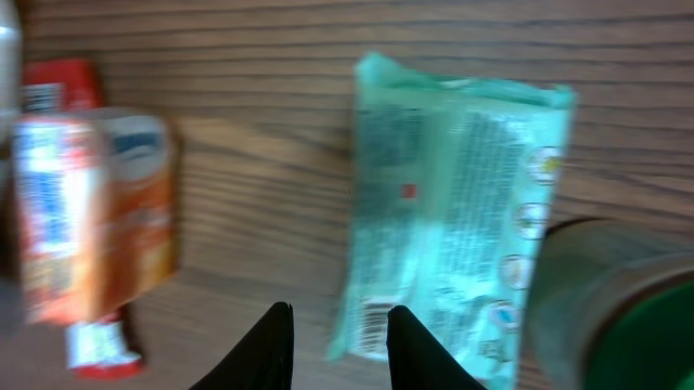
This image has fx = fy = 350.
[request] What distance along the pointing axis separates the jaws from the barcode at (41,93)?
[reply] roughly 9.2 cm
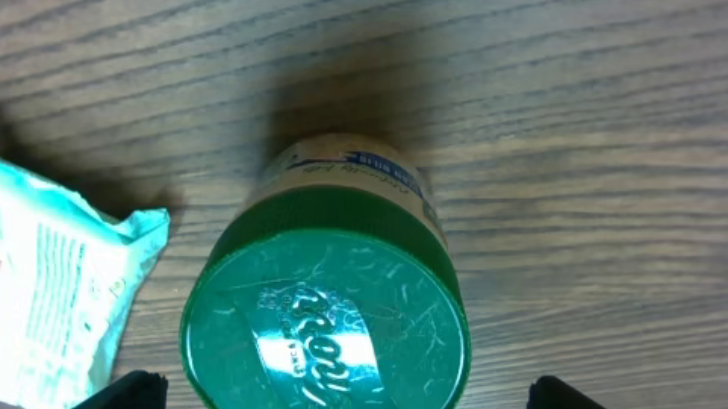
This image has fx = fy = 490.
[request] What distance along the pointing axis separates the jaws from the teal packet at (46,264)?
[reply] roughly 7.6 cm
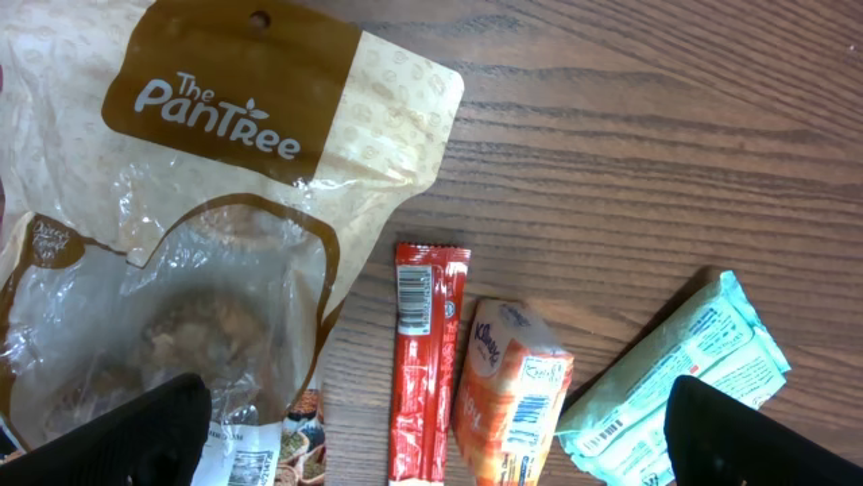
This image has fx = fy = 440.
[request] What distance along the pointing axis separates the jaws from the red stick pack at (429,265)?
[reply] roughly 10.1 cm
